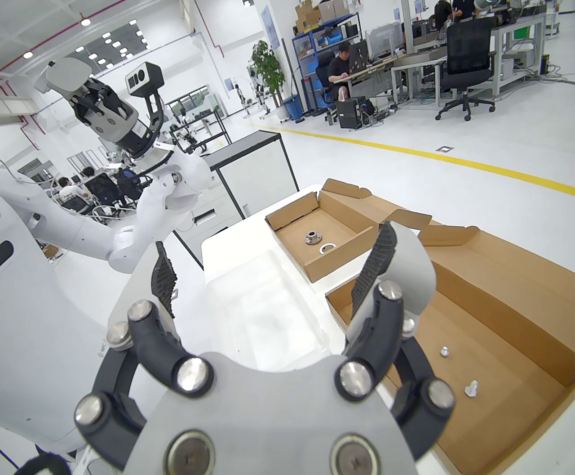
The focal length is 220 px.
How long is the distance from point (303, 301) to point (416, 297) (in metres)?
0.469

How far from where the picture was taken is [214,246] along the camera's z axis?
91.6cm

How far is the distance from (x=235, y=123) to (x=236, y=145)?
515.6cm

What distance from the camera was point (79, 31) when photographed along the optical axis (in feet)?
14.038

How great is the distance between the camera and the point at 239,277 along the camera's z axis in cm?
68.4

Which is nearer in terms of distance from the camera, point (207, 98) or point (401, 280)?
point (401, 280)

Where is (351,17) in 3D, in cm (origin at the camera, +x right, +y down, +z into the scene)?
(165.2, -464.0, 434.8)

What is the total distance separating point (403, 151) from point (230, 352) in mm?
2780

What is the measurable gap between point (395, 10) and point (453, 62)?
2.455 meters

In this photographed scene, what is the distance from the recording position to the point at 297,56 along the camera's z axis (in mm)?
4588

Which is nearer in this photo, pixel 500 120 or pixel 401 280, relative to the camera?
pixel 401 280

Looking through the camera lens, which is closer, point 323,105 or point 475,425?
point 475,425

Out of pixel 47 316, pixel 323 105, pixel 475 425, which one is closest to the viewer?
pixel 475 425

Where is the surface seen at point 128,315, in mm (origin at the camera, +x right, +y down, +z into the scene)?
(-51, 29, 73)

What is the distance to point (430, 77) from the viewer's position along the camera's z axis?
3.510 meters

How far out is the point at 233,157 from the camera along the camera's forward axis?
106.0cm

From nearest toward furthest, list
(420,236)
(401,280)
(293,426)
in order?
(293,426) → (401,280) → (420,236)

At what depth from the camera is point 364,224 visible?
609 millimetres

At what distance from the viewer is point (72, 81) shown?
0.882 feet

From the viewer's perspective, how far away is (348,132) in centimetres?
353.4

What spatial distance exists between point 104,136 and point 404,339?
18.04 inches

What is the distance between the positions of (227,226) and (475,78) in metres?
3.366

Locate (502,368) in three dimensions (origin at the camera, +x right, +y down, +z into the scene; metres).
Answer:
(0.348, 0.211, 0.293)
